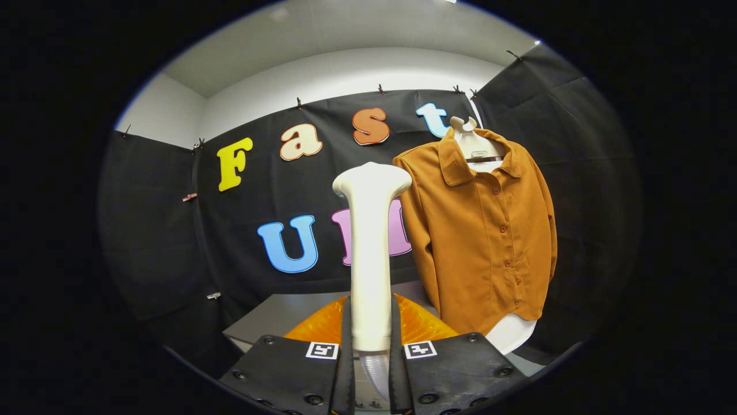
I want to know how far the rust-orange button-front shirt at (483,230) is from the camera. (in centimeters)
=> 36.6 cm
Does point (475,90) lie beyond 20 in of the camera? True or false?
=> True
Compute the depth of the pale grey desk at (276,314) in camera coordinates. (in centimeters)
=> 40.9 cm
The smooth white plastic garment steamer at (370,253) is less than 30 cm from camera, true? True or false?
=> True
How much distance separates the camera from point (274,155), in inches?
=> 33.8 in
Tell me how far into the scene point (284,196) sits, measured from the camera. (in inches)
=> 34.1 in
